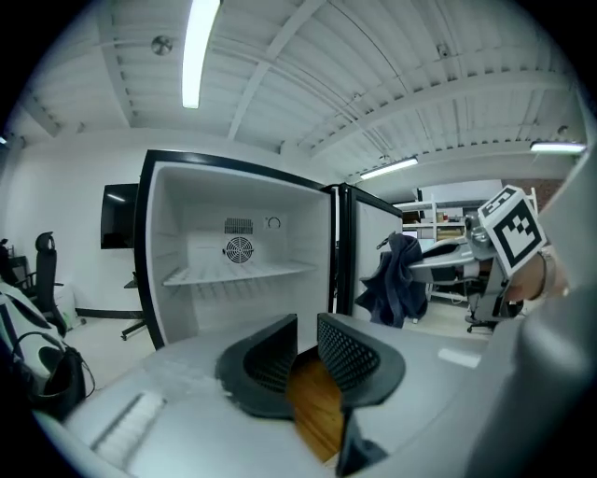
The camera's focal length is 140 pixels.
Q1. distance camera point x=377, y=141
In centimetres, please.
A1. Around 201.4 centimetres.

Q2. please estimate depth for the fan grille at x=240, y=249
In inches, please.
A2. About 16.3 inches.

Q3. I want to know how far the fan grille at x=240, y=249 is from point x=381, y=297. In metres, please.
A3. About 0.392 metres.

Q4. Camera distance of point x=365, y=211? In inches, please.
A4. About 14.5 inches from the camera.

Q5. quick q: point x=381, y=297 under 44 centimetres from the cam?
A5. Yes.

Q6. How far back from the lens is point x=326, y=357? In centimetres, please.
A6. Somewhere near 9.5 centimetres.

